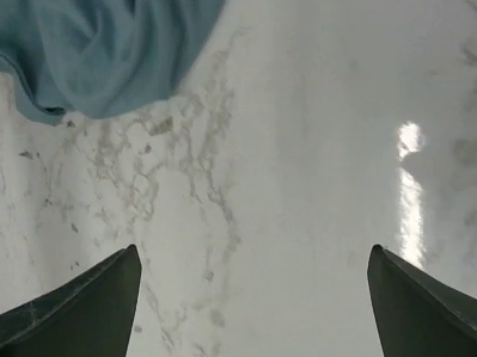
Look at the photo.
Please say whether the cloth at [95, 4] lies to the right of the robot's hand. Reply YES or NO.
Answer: NO
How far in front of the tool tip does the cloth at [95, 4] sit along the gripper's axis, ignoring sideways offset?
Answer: approximately 0.201 meters
